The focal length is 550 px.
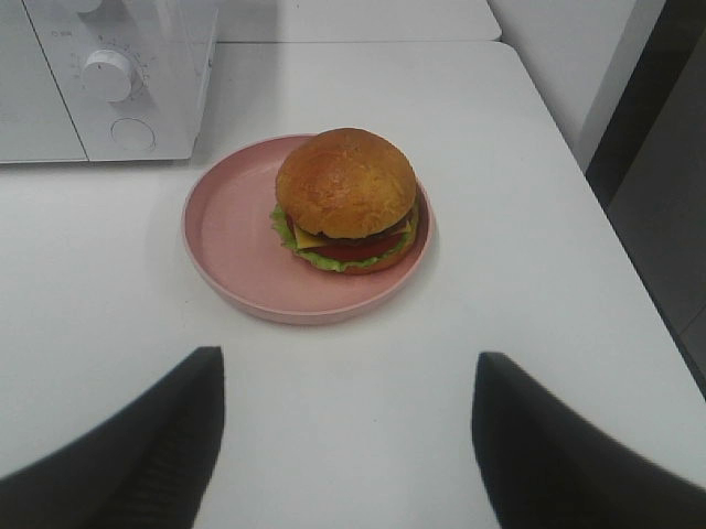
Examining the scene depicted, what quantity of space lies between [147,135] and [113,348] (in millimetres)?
193

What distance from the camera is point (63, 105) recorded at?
1.497 ft

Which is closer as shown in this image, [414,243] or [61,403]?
[61,403]

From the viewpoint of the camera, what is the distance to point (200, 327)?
1.341 ft

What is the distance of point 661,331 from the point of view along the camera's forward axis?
41.0 cm

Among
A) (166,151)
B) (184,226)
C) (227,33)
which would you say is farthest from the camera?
(227,33)

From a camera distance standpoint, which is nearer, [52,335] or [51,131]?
[52,335]

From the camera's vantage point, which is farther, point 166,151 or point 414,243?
point 166,151

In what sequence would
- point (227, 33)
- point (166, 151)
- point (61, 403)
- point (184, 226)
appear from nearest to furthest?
1. point (61, 403)
2. point (184, 226)
3. point (166, 151)
4. point (227, 33)

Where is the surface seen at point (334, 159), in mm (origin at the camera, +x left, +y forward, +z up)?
(14, 397, 62)

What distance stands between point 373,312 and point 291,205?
0.102m

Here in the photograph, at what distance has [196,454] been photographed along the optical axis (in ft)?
0.310

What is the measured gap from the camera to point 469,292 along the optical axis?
1.417ft

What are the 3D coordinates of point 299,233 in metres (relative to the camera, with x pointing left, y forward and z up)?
(0.041, 0.413, 0.009)

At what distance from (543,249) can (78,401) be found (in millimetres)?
367

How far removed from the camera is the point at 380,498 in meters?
0.329

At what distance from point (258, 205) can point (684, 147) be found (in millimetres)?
962

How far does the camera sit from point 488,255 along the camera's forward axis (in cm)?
45.9

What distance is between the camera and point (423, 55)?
2.204 feet

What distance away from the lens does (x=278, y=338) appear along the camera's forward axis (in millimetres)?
402

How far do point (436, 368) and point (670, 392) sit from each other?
0.157m

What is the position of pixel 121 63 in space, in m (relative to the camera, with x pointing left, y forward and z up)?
(0.177, 0.425, 0.139)

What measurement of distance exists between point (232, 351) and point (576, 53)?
482 millimetres
